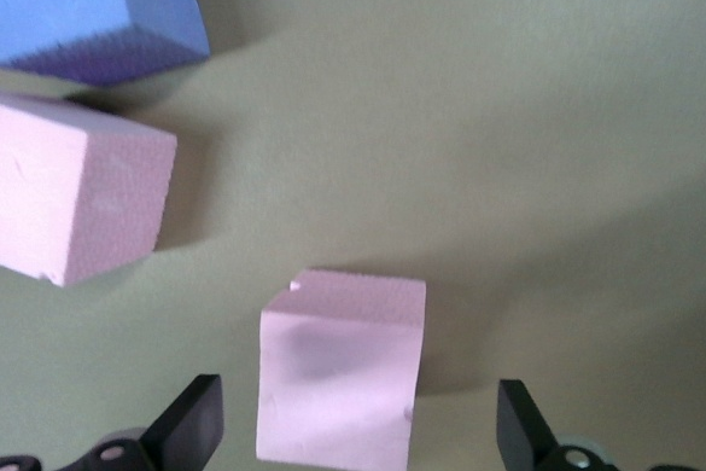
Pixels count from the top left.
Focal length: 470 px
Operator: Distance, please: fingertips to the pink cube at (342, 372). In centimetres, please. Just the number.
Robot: 1.2
